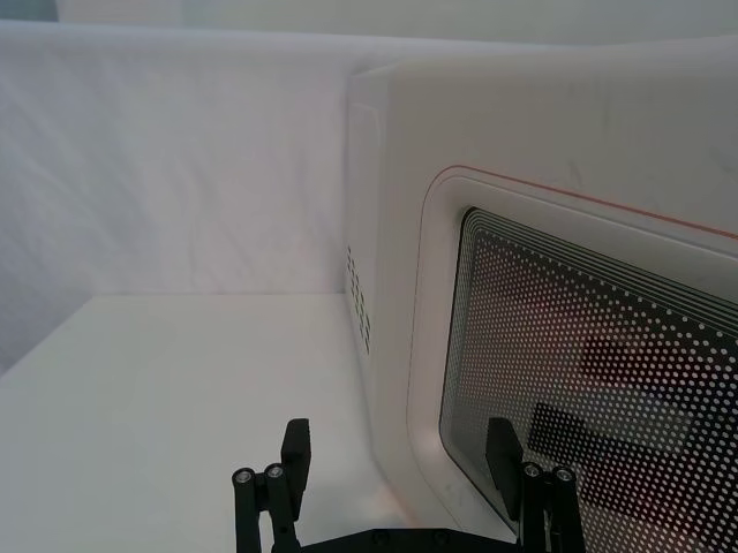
- distance to the spot at pixel (268,302) minus distance to the spot at pixel (415,324): 0.30 meters.
- the spot at pixel (501,182) camera distance: 0.16 meters.
- depth of the spot at pixel (138,91): 0.47 meters.
- depth at the spot at pixel (587,217): 0.13 meters.
- additional distance the spot at pixel (303,310) beyond the spot at pixel (415,399): 0.27 meters.
